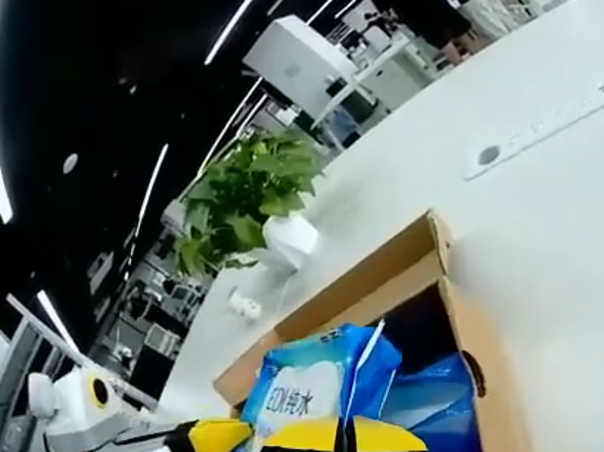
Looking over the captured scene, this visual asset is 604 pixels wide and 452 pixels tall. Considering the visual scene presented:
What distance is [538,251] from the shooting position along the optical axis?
0.731 feet

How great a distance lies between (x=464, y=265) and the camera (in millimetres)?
296

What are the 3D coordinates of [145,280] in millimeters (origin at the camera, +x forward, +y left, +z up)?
(5685, 3202, -981)

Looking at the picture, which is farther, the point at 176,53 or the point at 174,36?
the point at 176,53

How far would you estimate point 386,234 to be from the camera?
479 millimetres

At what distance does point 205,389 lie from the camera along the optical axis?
2.462 ft

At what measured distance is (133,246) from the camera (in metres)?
5.83

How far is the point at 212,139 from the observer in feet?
20.26

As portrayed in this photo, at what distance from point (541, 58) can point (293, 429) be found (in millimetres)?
697

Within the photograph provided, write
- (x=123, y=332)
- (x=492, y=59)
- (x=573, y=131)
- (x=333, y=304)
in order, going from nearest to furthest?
(x=573, y=131)
(x=333, y=304)
(x=492, y=59)
(x=123, y=332)

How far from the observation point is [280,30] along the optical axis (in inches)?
181.37

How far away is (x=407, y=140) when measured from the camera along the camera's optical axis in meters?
0.69

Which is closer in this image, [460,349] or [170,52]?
[460,349]

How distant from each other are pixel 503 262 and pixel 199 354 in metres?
1.08

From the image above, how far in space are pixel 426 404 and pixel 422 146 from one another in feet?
1.77

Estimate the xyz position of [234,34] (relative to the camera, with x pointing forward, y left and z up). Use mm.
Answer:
(4313, 1174, 3132)

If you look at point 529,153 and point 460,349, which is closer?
point 460,349

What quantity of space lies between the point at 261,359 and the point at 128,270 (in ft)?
20.87

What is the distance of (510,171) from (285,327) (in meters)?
0.39

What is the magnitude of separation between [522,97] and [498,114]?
0.05m

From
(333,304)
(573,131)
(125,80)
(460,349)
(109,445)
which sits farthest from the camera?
(125,80)

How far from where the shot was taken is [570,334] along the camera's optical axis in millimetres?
151

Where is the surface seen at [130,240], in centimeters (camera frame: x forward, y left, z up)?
(581.7, 359.5, -18.4)
